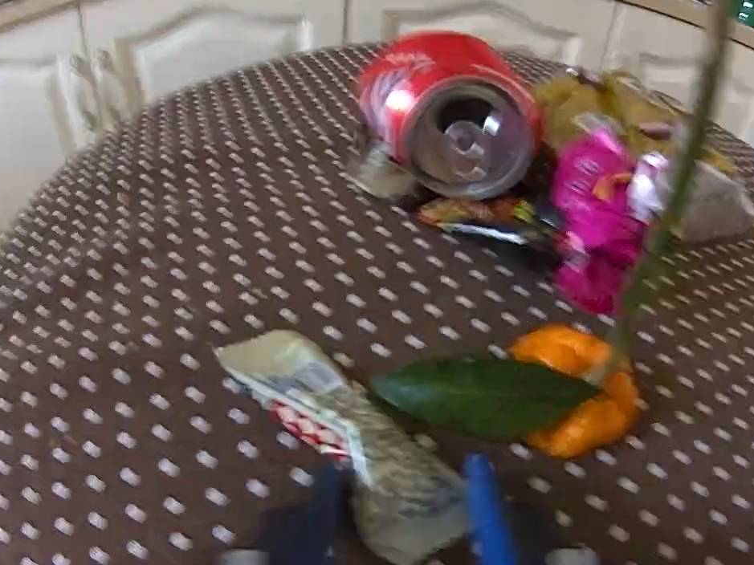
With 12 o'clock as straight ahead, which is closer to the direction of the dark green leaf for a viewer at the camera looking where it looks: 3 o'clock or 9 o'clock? 3 o'clock
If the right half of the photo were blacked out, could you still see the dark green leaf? No
